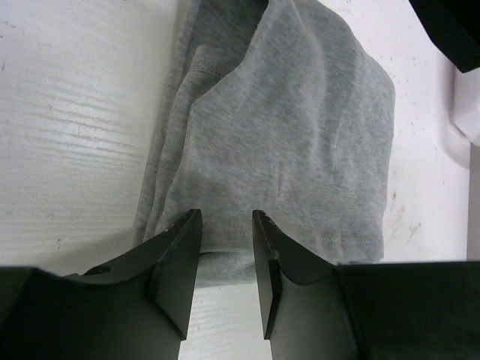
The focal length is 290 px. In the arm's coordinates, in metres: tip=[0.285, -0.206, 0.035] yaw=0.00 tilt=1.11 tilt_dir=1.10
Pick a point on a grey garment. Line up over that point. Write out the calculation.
Grey garment: pixel (275, 124)
Where the gripper would land: (216, 216)
Error right in the image ≈ 0.040 m
Error up in the image ≈ 0.054 m
Image right, in the arm's axes = (cos(yaw), sin(yaw)) = (cos(0.00), sin(0.00)) = (1.000, 0.000)
Image up, in the arm's axes = (-sin(yaw), cos(yaw)) = (0.000, 1.000)
Move = error right × image right + error up × image up = 0.040 × (1.000, 0.000) + 0.054 × (0.000, 1.000) = (0.040, 0.054) m
New position = tip + move = (0.285, -0.206) + (0.040, 0.054) = (0.325, -0.152) m
Length of the move = √(0.040² + 0.054²) = 0.067 m
Already lined up (within 0.02 m)? 0.067 ≥ 0.02, so no
